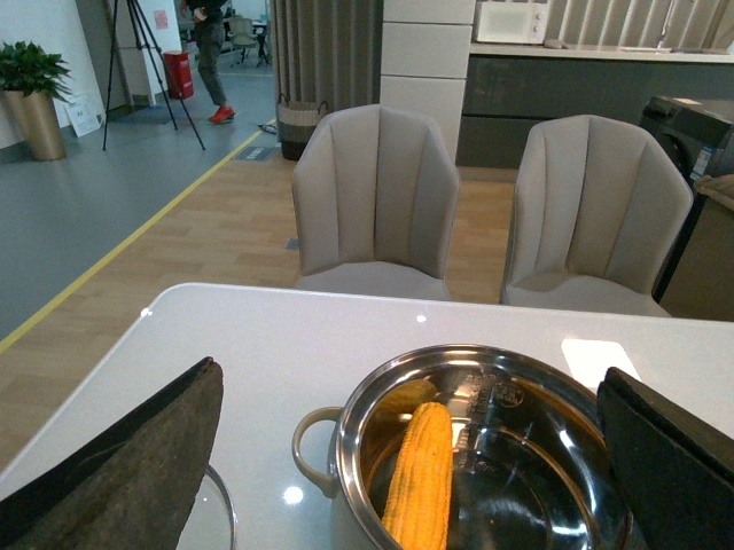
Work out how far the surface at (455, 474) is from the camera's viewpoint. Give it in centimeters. The surface at (455, 474) sits 44.3 centimeters from the camera.
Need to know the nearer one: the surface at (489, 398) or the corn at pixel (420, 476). Of the corn at pixel (420, 476) and the surface at (489, 398), the one nearer the lens is the corn at pixel (420, 476).
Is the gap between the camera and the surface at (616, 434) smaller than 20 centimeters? Yes
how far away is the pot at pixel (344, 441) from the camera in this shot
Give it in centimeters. The camera sees the pot at pixel (344, 441) at a depth of 36.3 centimeters.
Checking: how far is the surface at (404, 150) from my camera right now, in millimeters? The surface at (404, 150) appears at a camera distance of 1352 millimeters.
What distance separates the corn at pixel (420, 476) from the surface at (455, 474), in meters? The corn at pixel (420, 476) and the surface at (455, 474) are 0.104 meters apart.
